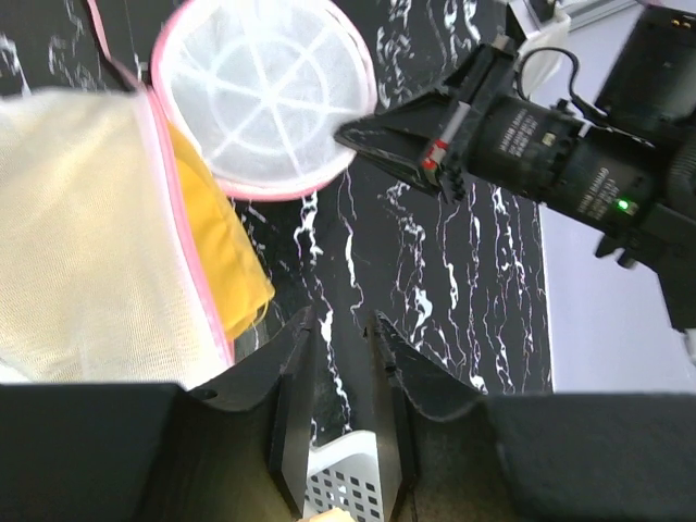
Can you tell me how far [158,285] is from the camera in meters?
0.213

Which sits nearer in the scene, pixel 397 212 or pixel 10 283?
pixel 10 283

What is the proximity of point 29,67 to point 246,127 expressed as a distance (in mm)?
130

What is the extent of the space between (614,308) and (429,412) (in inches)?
26.47

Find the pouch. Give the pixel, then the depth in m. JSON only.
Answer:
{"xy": [76, 228], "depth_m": 0.209}

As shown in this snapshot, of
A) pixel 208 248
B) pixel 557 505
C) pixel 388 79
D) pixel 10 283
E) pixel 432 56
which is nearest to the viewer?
pixel 557 505

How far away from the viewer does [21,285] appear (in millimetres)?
194

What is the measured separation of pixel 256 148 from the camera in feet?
1.014

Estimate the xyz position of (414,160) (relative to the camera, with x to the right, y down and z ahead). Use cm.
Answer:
(4.4, -7.1, 28.6)

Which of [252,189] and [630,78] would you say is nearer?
[630,78]

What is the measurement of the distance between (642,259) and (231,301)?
0.760 ft

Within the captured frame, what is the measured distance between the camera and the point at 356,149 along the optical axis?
315 millimetres

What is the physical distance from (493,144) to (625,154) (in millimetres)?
72

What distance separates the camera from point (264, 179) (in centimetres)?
30.6

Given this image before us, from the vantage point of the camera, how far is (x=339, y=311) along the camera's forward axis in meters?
0.389

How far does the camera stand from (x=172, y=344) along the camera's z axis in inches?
8.29

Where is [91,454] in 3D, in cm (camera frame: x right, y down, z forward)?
(-1.8, 1.4, 3.0)

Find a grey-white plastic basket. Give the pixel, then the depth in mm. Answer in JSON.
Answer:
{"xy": [348, 479], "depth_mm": 303}

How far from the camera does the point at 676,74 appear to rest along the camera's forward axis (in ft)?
0.653
